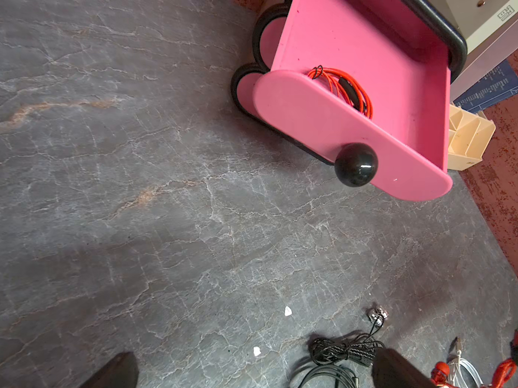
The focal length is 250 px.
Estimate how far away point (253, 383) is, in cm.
20.9
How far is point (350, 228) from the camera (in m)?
0.342
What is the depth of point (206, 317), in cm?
21.1
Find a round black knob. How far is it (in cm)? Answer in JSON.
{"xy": [356, 160], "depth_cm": 17.8}
